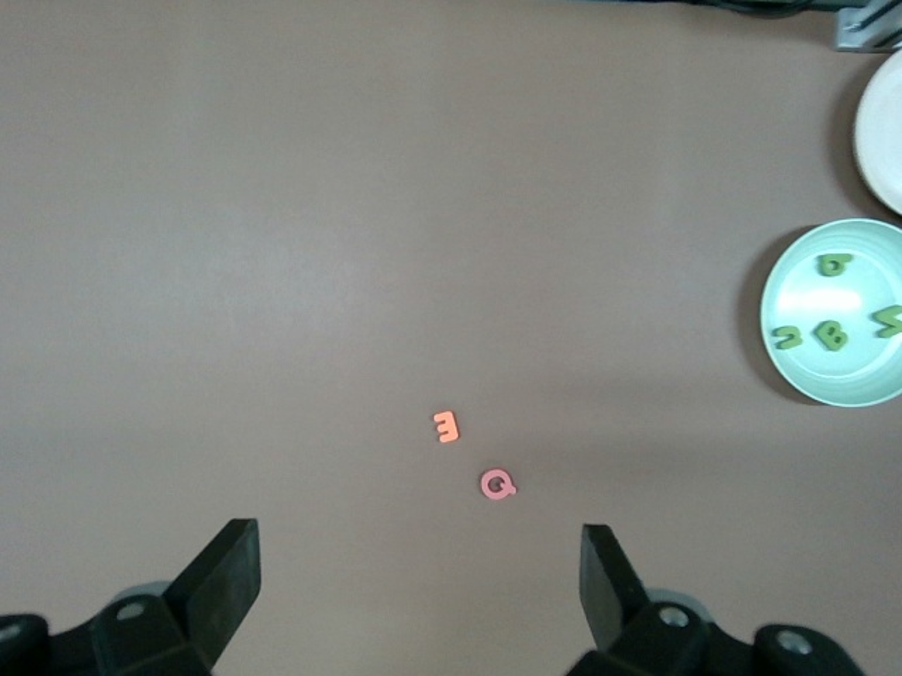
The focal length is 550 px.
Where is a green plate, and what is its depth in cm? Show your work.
Position in the image: (832, 302)
Endpoints: (831, 223), (831, 403)
Size in pixels = 403 - 223 = 180 px
Actual size ≈ 19.2 cm
Distance = focal length × actual size / size in pixels = 550 × 19.2 / 180 = 58.7 cm
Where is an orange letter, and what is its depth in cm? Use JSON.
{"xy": [446, 426], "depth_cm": 59.5}
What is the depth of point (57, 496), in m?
0.594
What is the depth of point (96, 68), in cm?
57.7
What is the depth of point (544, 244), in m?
0.591
